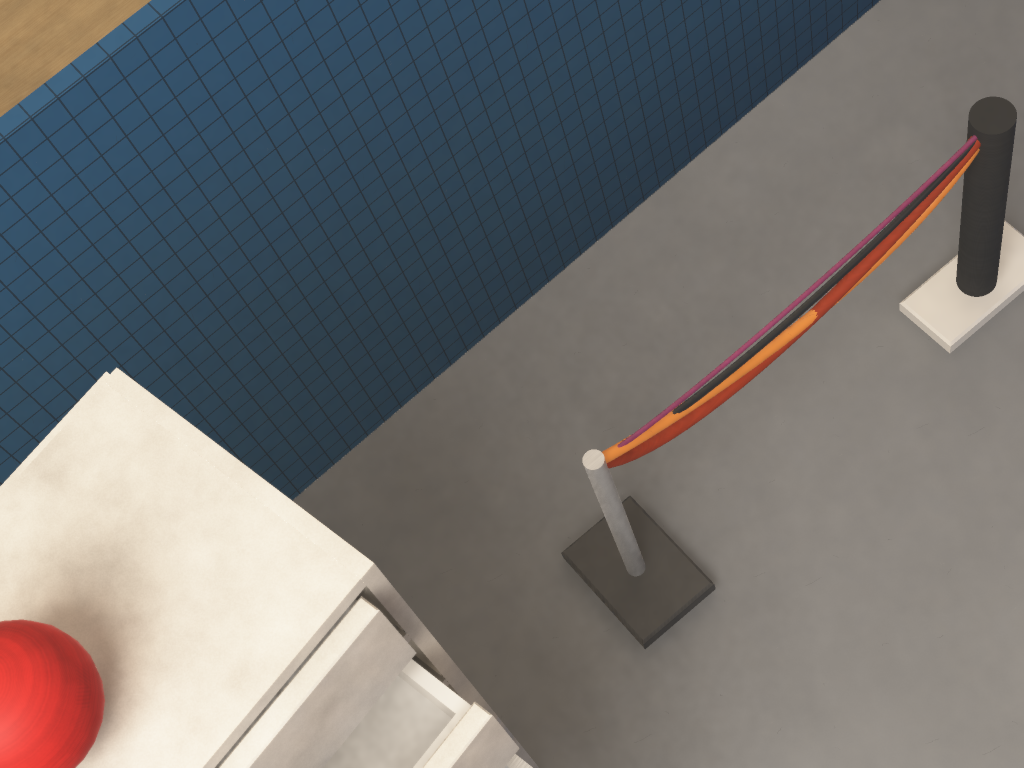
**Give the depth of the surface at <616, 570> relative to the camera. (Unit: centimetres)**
~114.6 centimeters

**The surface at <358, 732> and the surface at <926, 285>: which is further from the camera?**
The surface at <926, 285>

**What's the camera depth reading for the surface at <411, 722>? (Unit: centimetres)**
~87.1 centimeters

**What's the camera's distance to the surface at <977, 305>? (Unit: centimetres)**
~118.1 centimeters

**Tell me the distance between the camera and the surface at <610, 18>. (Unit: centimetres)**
~152.5 centimeters

